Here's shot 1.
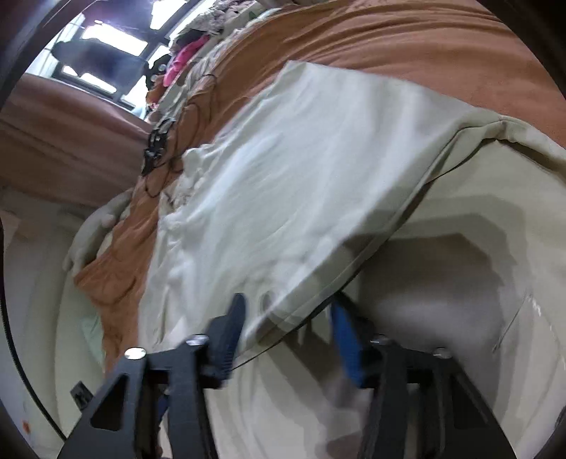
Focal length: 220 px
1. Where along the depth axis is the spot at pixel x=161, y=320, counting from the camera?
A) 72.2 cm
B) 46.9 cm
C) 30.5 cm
C)
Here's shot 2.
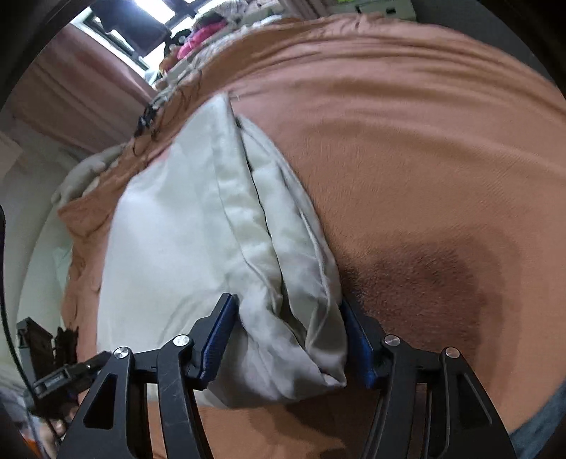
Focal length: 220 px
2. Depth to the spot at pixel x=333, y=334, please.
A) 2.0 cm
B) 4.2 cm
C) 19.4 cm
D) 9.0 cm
D)
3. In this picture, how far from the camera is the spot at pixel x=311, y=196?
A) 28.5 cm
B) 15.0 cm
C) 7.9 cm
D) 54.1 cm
B)
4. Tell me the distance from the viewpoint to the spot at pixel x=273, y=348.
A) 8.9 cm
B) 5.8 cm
A)
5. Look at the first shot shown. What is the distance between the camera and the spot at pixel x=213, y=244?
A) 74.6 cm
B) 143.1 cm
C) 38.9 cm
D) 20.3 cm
D)
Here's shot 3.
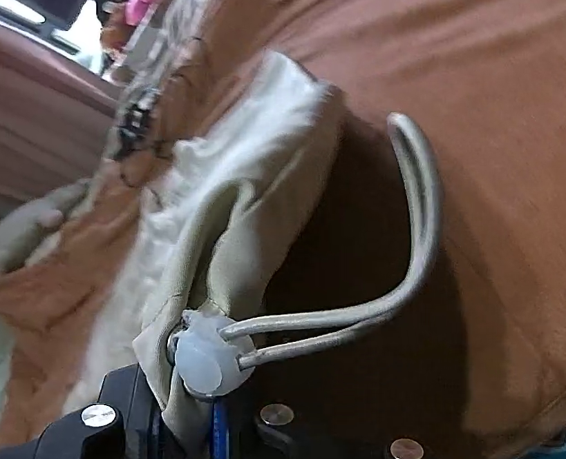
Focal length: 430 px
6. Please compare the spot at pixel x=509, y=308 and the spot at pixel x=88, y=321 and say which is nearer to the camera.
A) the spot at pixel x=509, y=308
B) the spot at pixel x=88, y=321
A)
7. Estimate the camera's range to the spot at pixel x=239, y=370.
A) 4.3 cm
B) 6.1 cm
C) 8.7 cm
C)
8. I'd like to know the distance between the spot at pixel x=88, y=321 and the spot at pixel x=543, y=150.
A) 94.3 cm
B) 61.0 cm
A)
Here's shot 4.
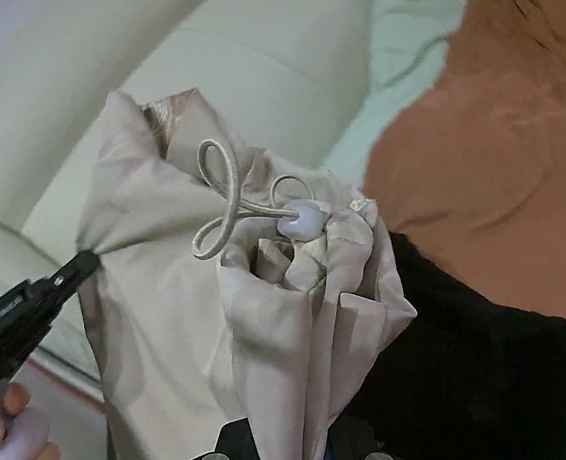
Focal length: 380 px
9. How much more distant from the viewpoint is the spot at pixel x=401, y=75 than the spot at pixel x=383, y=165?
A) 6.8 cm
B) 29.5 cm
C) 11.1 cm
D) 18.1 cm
C)
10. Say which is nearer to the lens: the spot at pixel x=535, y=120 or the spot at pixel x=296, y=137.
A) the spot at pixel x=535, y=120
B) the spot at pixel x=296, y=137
A)
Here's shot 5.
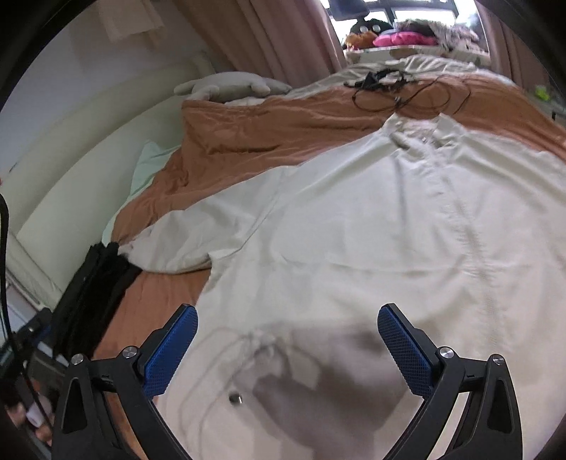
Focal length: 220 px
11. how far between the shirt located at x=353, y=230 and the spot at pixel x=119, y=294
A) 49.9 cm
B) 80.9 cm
A)
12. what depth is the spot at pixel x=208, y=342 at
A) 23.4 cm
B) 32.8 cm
A)
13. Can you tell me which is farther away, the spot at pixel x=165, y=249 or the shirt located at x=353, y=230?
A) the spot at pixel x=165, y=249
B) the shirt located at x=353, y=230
A)
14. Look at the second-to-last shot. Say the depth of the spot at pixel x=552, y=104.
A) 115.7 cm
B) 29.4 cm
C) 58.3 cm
B)
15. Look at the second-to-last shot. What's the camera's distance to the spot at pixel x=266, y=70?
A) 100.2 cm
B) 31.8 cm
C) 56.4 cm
C)
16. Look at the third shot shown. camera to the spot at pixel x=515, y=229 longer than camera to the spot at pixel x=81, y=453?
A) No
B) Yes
B)
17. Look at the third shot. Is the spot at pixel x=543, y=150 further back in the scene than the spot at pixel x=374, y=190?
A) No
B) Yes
A)
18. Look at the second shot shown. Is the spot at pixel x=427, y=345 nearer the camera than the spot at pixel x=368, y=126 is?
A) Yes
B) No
A)
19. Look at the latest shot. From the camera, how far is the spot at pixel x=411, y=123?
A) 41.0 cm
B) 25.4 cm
A)
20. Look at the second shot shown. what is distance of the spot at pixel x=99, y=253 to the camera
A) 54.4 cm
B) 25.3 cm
A)
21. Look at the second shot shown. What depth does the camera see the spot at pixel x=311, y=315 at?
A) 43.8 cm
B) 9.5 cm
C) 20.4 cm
B)
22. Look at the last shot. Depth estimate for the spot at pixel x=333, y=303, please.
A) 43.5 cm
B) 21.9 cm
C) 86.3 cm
B)
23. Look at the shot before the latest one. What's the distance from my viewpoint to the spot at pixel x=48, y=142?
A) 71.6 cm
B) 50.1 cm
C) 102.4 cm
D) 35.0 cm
B)
